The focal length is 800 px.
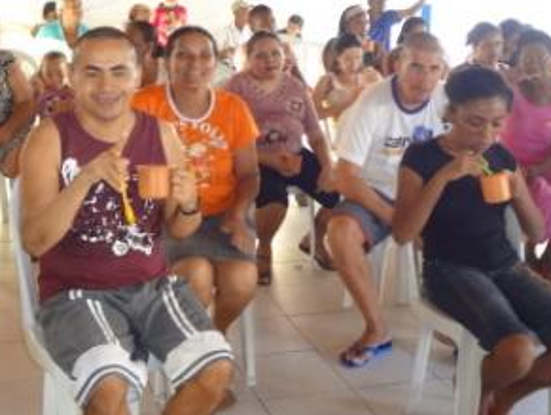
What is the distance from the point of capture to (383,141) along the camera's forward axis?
291 cm

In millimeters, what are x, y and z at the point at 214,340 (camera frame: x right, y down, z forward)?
(-144, 311, 1884)

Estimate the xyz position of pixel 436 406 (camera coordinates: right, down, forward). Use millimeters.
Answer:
(497, 616, 2532)

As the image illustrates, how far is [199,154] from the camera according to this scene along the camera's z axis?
260 cm

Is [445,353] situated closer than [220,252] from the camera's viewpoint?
No

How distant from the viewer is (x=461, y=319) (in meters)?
2.18

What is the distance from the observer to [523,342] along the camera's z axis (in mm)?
2061

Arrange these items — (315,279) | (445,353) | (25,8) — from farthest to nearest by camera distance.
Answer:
1. (25,8)
2. (315,279)
3. (445,353)

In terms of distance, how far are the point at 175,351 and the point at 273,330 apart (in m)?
1.21

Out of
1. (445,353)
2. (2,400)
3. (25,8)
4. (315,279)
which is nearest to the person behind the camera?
(2,400)

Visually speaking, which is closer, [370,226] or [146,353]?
[146,353]

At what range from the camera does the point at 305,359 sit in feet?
9.23

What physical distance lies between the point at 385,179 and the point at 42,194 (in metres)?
1.43

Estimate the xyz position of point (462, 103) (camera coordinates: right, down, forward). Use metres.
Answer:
(0.51, -0.28, 2.19)

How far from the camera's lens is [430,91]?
2879 mm

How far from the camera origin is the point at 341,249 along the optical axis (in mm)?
2787

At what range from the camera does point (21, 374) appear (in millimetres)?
2614

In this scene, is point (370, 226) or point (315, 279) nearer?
point (370, 226)

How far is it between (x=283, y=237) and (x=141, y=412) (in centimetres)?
190

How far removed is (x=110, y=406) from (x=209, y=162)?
1.04 metres

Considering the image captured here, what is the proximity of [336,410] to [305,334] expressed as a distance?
1.82ft

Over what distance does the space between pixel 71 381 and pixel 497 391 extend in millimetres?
1180

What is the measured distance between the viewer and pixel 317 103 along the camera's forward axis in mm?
4330
